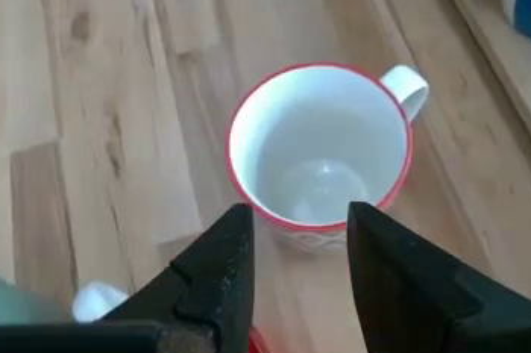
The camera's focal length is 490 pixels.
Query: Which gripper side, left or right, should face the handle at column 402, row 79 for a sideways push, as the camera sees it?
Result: right
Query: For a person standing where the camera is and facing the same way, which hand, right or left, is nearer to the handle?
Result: right
